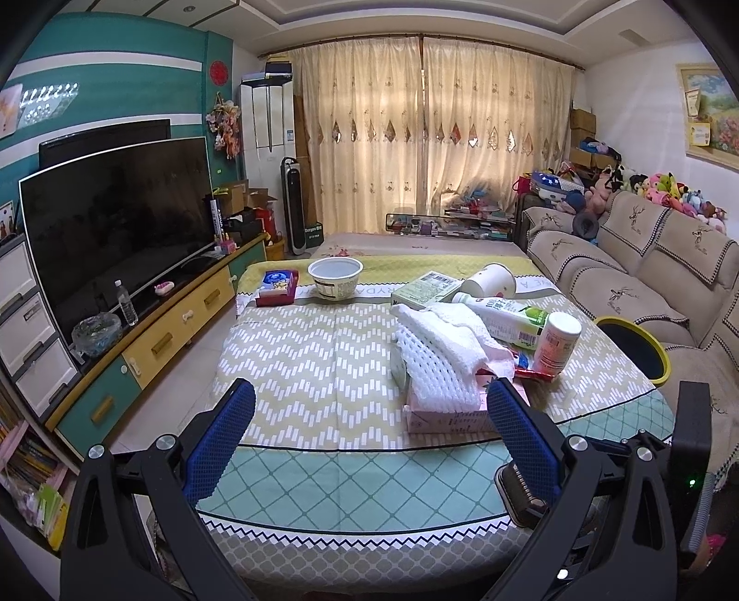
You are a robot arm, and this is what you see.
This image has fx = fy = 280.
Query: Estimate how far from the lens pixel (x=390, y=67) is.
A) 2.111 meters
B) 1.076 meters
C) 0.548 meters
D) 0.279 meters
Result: A
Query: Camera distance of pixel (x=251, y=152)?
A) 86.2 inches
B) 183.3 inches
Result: A
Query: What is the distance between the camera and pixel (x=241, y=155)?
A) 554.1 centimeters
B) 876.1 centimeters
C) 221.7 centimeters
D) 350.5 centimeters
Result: C
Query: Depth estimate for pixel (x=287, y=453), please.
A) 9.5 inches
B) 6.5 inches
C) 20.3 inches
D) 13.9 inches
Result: A
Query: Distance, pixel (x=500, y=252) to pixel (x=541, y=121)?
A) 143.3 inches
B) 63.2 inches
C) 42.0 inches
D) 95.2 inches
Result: B
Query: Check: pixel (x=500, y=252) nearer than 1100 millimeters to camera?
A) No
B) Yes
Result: A
